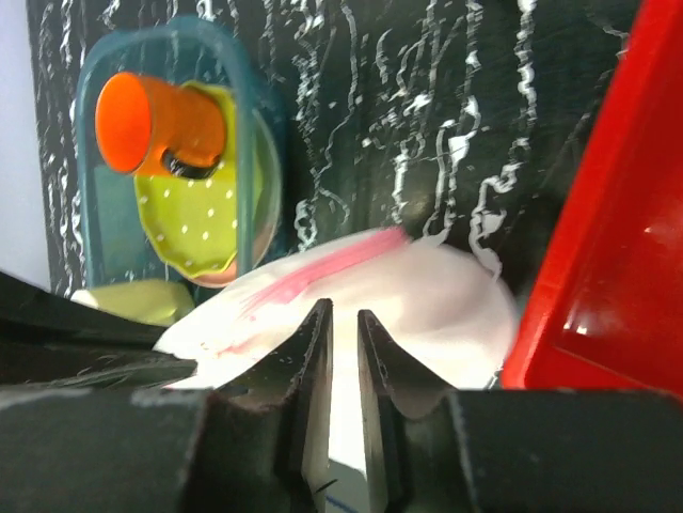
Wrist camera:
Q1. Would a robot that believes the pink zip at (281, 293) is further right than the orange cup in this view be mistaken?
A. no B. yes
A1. A

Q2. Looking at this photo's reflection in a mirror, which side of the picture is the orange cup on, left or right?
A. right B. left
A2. A

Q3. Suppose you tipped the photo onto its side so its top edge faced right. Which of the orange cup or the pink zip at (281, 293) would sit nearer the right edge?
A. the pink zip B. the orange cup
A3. B

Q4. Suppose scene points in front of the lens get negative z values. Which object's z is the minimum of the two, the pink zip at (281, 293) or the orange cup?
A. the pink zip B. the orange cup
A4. B

